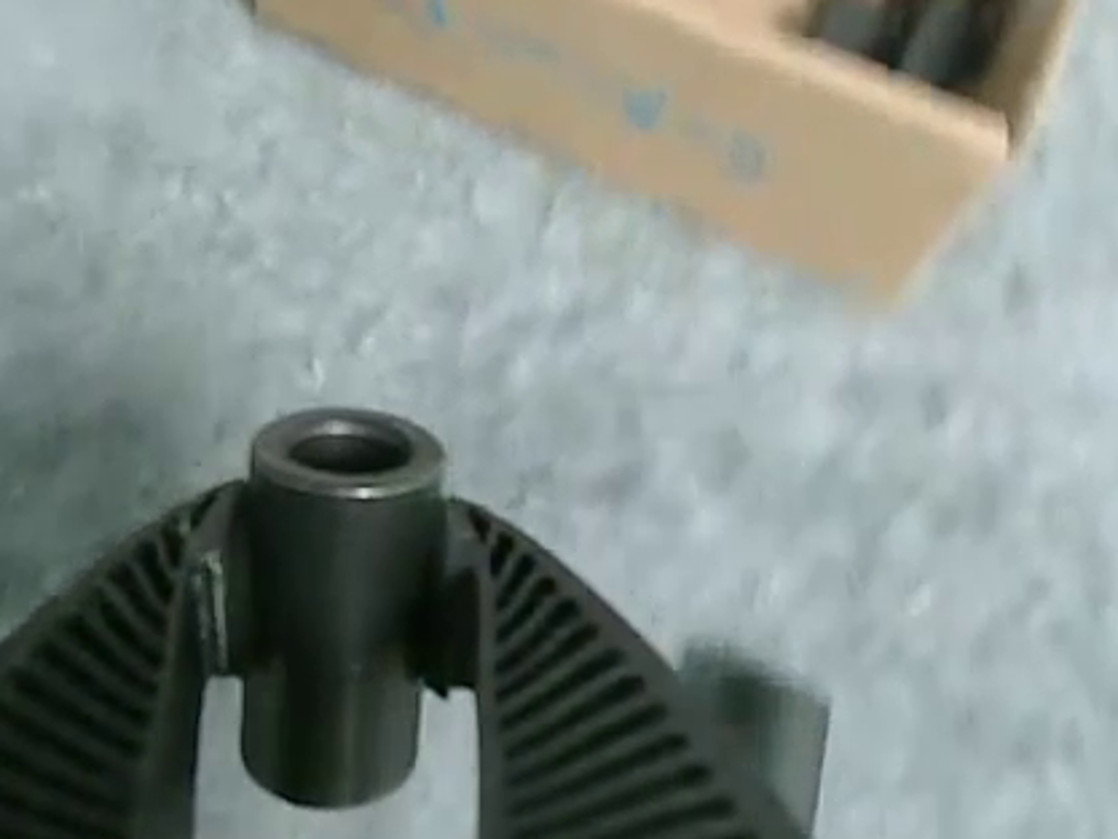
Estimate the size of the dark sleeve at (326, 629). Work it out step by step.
Actual size: about 3.8 cm
Opposite edges: (312, 804), (345, 409)
Size in pixels = sqrt((345 - 312)^2 + (804 - 409)^2) = 396 px
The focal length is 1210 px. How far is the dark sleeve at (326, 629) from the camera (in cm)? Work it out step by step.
Depth = focal length * actual size / size in pixels = 1210 * 3.8 / 396 = 11.6 cm
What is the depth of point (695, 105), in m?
0.227
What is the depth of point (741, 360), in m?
0.241
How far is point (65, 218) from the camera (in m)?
0.257
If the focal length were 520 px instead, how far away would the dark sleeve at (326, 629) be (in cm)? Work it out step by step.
Depth = focal length * actual size / size in pixels = 520 * 3.8 / 396 = 5.0 cm
